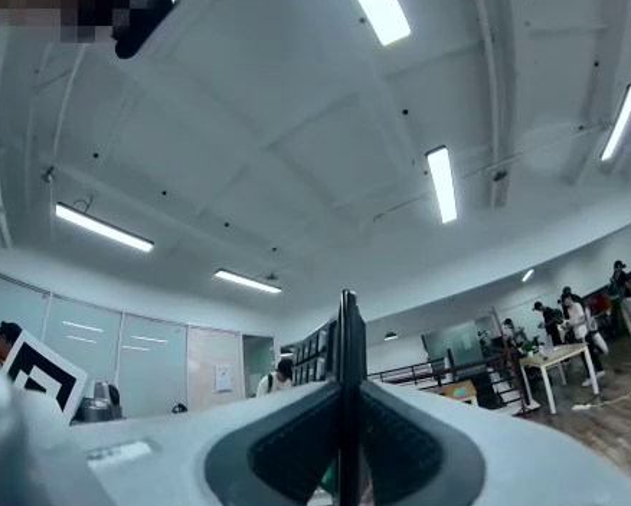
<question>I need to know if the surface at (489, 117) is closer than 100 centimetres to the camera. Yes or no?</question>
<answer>No</answer>
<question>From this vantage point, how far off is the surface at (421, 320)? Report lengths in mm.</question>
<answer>5448</answer>
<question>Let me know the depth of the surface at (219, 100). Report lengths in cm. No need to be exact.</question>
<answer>191</answer>
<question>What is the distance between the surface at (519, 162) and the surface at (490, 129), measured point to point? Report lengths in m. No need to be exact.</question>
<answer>0.88</answer>
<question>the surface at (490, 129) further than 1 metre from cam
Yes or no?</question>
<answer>Yes</answer>
